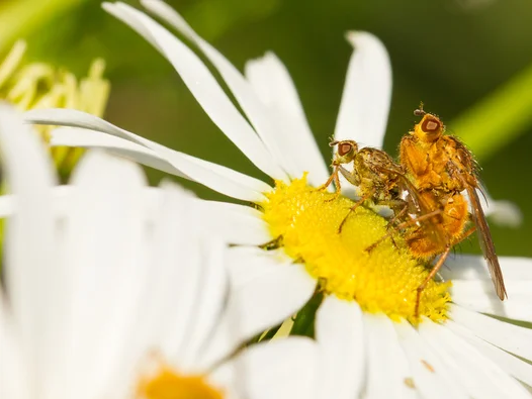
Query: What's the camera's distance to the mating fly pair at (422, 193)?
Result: 86 mm.
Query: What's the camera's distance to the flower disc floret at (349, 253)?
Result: 78 mm.
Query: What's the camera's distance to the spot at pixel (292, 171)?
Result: 87 mm.
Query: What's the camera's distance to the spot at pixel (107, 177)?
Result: 59 mm.
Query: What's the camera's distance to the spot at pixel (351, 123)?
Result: 95 mm.
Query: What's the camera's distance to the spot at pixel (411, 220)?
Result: 83 mm.
